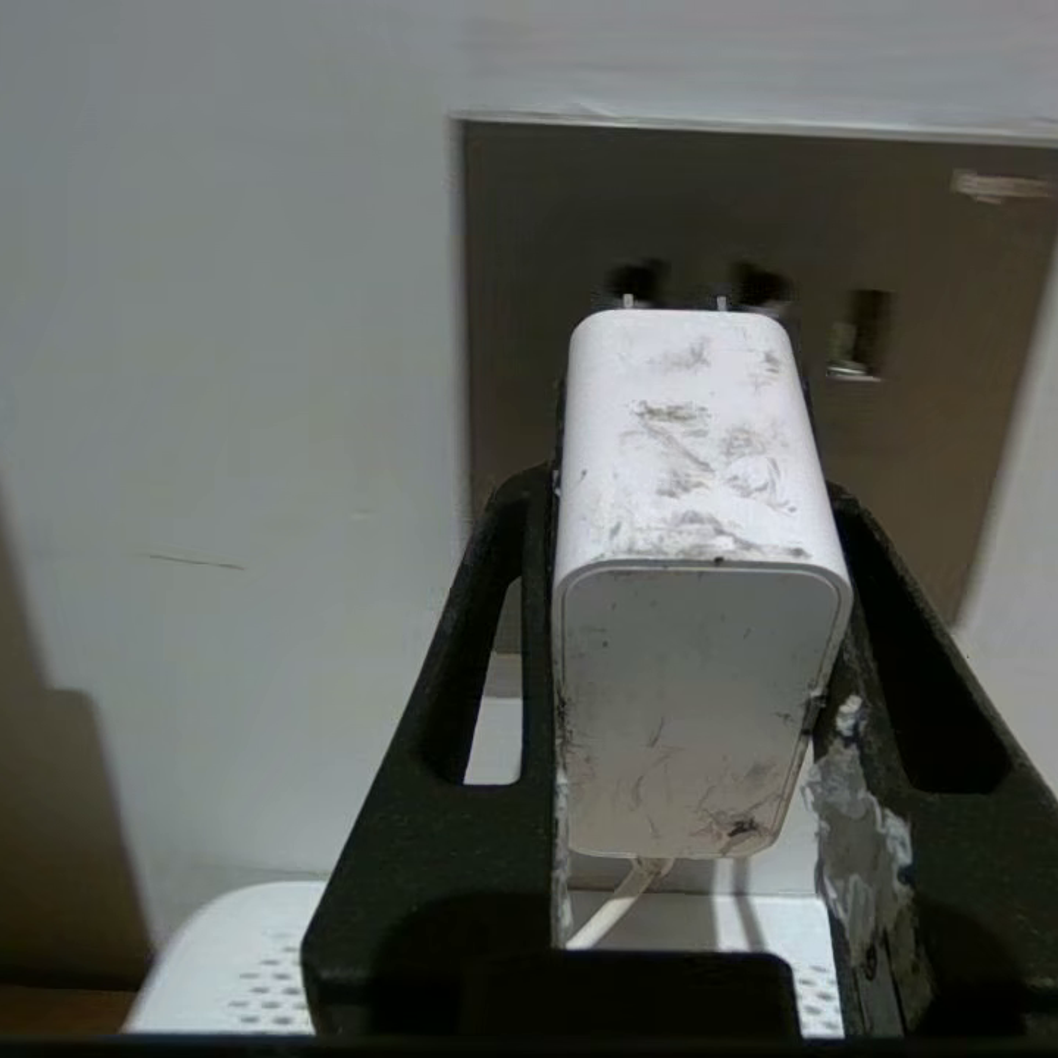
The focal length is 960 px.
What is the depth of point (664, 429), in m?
0.104
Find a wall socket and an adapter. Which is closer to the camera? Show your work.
Wall socket: pixel (944, 369), depth ≈ 15.0 cm
Adapter: pixel (688, 587), depth ≈ 9.2 cm
Compare the depths: 9.2 < 15.0
Answer: adapter
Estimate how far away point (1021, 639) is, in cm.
17.9
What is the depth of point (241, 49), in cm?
14.5
